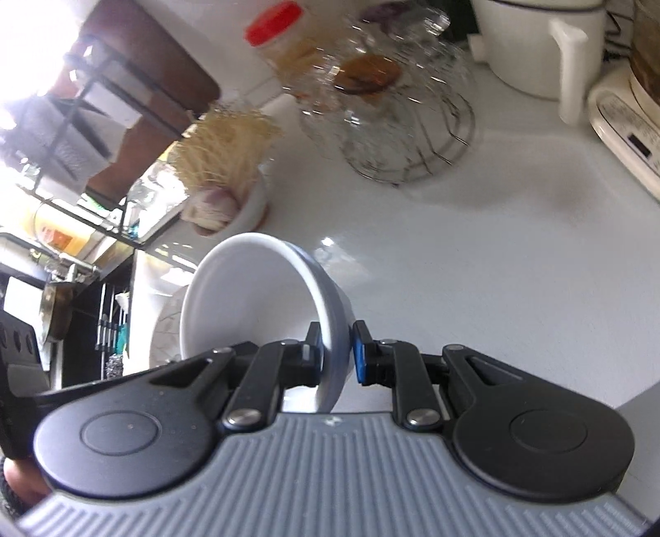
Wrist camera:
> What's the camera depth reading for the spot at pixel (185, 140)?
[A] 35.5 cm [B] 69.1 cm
[A] 35.5 cm
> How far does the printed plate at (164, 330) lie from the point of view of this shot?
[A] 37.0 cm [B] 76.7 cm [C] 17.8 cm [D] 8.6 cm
[A] 37.0 cm
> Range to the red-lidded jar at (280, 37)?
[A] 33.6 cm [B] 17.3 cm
[A] 33.6 cm
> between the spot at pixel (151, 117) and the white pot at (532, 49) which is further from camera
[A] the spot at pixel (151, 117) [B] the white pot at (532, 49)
[A] the spot at pixel (151, 117)
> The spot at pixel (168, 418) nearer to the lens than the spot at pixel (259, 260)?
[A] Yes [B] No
[A] Yes
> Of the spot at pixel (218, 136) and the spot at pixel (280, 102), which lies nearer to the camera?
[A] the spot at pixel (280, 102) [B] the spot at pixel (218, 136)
[B] the spot at pixel (218, 136)
